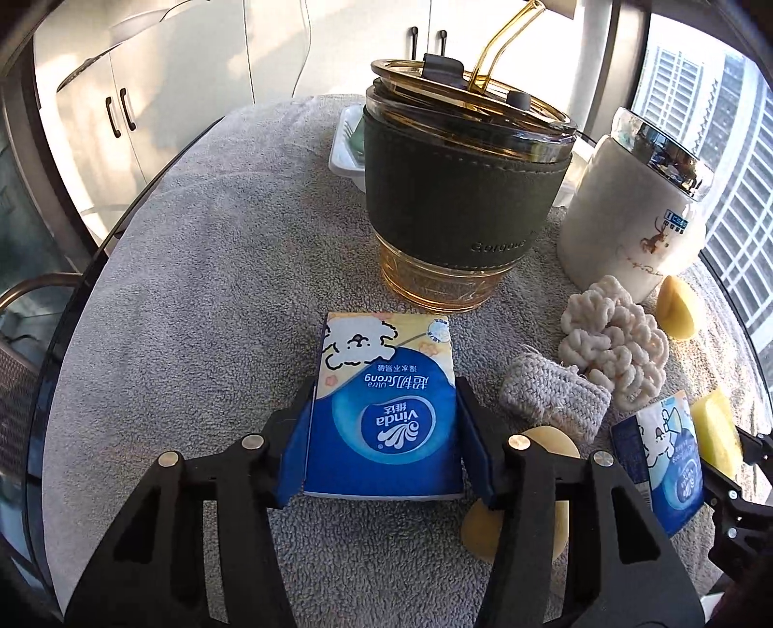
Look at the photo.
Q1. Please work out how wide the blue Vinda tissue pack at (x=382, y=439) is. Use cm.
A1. The blue Vinda tissue pack at (x=382, y=439) is approximately 4.9 cm in width.

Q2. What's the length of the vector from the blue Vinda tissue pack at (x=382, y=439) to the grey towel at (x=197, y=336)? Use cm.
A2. The real-world distance between the blue Vinda tissue pack at (x=382, y=439) and the grey towel at (x=197, y=336) is approximately 11.5 cm.

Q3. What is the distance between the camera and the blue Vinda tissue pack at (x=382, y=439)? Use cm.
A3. Looking through the camera, the blue Vinda tissue pack at (x=382, y=439) is about 9.2 cm away.

